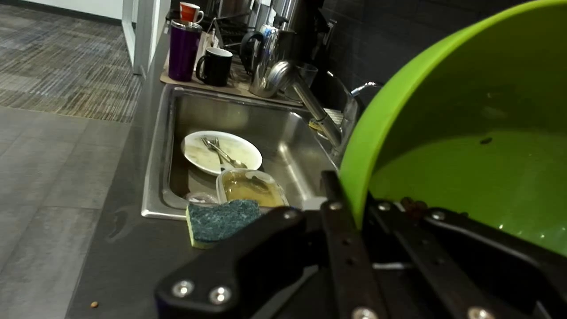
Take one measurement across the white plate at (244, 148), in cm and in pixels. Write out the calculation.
Actual size ≈ 21.3 cm
Opposite edges: (183, 153), (260, 153)
Size in the image = 260 - 183 = 77 px
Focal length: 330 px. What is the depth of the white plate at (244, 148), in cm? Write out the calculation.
Depth = focal length · actual size / size in the image = 330 · 21.3 / 77 = 91.3 cm
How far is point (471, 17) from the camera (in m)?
0.691
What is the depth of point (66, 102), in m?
2.442
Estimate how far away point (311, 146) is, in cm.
90.0
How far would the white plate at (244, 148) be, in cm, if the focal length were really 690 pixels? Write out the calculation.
Depth = focal length · actual size / size in the image = 690 · 21.3 / 77 = 190.9 cm
